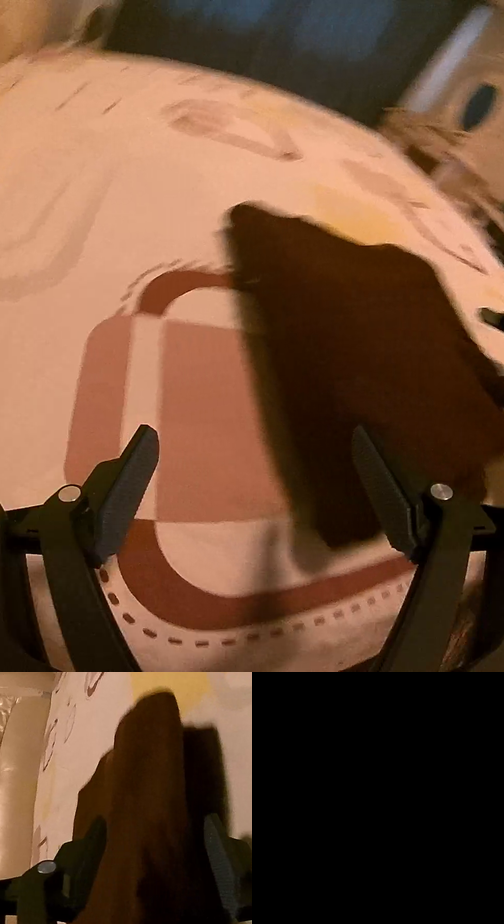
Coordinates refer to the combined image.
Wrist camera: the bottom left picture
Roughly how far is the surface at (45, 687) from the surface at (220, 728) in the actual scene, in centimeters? It's about 170.7 cm.
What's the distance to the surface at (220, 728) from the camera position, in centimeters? The surface at (220, 728) sits about 15.8 cm away.
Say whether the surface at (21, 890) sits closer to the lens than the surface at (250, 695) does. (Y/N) Y.
